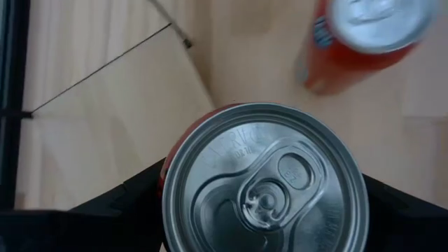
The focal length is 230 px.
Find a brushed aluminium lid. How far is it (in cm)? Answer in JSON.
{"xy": [264, 193], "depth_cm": 6.2}
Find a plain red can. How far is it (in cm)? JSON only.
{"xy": [361, 38], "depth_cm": 12.7}
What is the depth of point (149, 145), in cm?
23.9
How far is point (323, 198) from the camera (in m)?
0.063
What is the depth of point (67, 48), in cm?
30.9
